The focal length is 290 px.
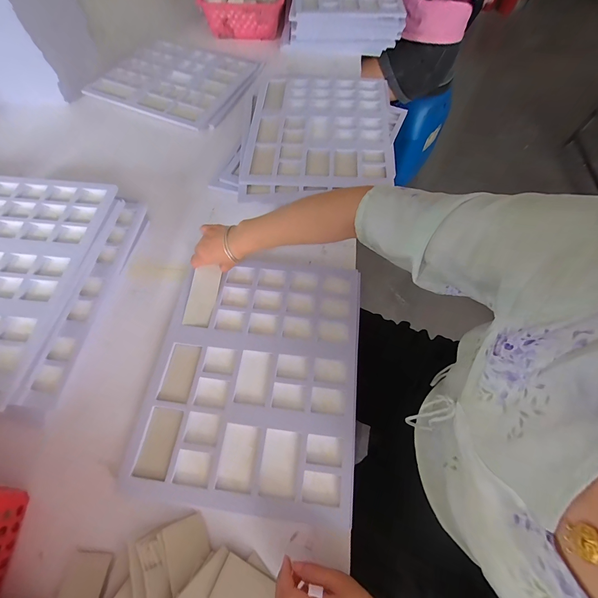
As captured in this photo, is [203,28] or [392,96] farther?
[392,96]

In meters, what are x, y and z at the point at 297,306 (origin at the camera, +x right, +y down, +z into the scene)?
(-0.003, 0.015, 0.566)

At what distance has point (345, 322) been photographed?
0.545 m

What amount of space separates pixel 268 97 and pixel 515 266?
2.619 feet

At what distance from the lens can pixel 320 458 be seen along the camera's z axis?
0.447 meters

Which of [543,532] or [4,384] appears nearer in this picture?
[543,532]

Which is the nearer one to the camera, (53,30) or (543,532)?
(543,532)

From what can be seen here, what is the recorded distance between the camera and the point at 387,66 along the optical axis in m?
1.074

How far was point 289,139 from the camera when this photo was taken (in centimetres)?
72.1

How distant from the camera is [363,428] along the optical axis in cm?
62.3

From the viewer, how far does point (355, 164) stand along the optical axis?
671 millimetres

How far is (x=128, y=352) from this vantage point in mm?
542

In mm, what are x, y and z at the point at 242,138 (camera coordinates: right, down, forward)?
(-143, -406, 738)

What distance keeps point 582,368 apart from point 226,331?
0.478m

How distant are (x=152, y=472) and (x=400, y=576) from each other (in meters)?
0.391

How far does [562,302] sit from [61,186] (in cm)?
84.4

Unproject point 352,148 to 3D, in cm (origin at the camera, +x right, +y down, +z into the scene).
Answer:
(12.7, -35.6, 69.1)

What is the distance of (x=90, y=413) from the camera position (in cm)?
48.4

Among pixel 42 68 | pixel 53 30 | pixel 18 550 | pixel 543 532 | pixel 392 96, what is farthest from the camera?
pixel 392 96

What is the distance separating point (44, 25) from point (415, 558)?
159.6cm

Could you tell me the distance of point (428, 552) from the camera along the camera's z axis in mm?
424

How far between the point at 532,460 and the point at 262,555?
375mm

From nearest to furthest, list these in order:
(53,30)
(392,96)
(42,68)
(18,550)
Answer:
(18,550)
(42,68)
(53,30)
(392,96)
